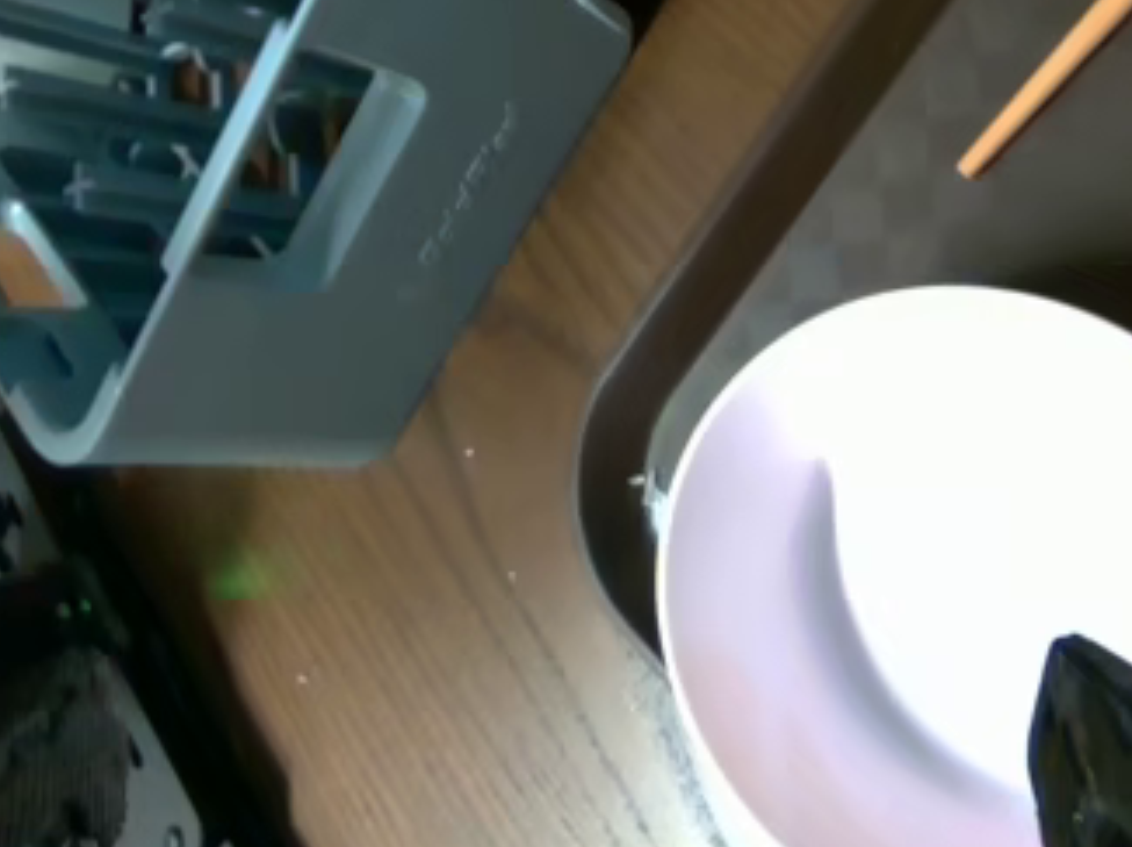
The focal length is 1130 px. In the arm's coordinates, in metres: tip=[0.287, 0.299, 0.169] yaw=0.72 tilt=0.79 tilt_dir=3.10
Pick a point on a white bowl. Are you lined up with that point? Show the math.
White bowl: at (970, 486)
Where the gripper would land if it went straight down: (1045, 558)
Error right in the image ≈ -0.015 m
Error up in the image ≈ 0.015 m
Image right, in the arm's axes = (cos(yaw), sin(yaw)) = (cos(0.72), sin(0.72)) = (0.752, 0.659)
Image up, in the arm's axes = (-sin(yaw), cos(yaw)) = (-0.659, 0.752)
Move = error right · image right + error up · image up = -0.015 · (0.752, 0.659) + 0.015 · (-0.659, 0.752) = (-0.021, 0.001) m
New position = tip + move = (0.287, 0.299) + (-0.021, 0.001) = (0.266, 0.300) m
Distance to move = √((-0.021)² + 0.001²) = 0.021 m
Lined up (within 0.02 m)? 0.021 ≥ 0.02, so no
